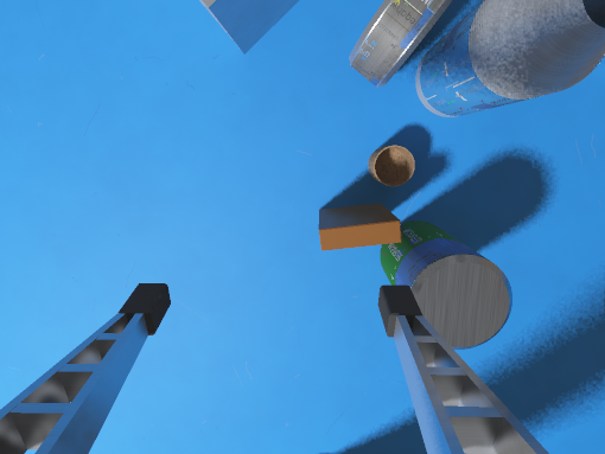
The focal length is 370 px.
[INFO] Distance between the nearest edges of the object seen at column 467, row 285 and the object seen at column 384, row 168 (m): 0.04
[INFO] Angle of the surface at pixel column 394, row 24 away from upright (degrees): 68
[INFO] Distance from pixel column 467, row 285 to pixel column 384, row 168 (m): 0.14
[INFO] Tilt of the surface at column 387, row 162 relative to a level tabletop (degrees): 0
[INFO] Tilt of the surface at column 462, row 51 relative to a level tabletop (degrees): 90
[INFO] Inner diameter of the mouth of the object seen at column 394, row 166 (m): 0.03
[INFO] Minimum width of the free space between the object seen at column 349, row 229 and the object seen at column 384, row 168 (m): 0.02
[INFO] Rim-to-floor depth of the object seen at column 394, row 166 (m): 0.03
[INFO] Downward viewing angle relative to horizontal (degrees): 78
